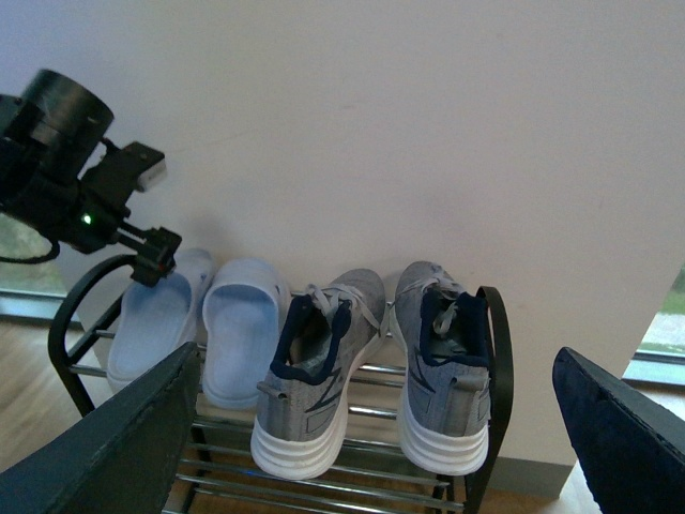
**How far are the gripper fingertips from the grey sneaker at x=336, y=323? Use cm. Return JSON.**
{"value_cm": 29.6}

